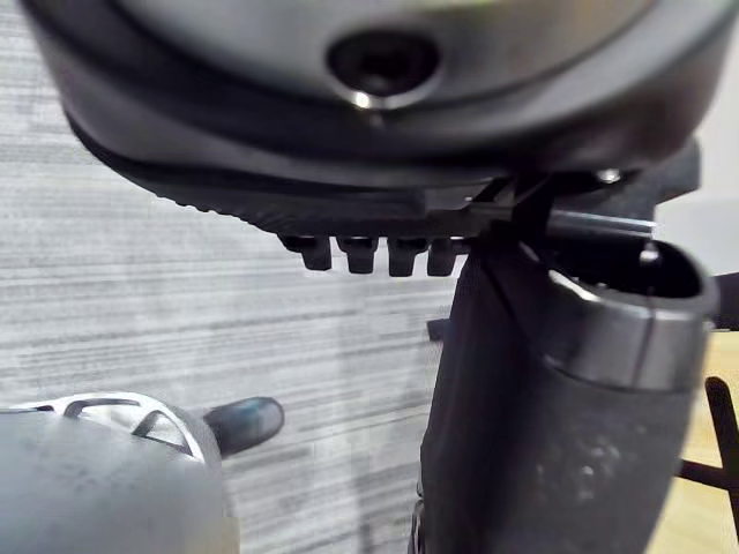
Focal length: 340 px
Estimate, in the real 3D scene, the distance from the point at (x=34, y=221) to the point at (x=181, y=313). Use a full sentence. The vector from the point at (x=34, y=221) to the point at (x=181, y=313) has a length of 25.8cm.
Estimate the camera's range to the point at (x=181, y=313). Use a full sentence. From the look of it, the point at (x=181, y=313) is 56.8cm from the camera.
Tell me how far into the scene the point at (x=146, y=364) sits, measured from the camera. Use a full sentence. Looking through the camera, the point at (x=146, y=364) is about 54.6cm away.
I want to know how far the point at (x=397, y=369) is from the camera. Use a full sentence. Relative to the camera, the point at (x=397, y=369) sits at a depth of 65.9cm.
